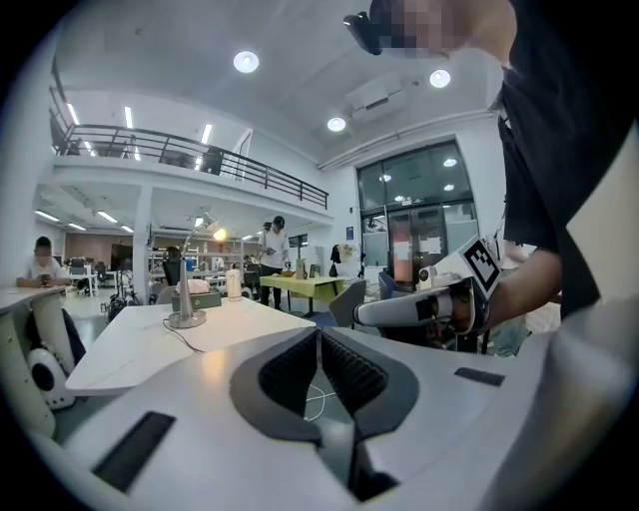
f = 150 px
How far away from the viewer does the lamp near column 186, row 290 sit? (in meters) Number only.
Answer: 0.45
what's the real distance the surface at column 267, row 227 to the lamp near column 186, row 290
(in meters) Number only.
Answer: 2.26
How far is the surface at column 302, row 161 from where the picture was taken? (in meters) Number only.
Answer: 4.74
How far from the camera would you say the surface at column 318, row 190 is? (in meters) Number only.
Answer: 5.13
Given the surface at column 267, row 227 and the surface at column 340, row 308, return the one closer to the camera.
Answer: surface at column 340, row 308
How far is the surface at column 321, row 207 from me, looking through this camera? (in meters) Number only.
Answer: 5.26
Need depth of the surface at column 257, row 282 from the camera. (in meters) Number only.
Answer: 3.30
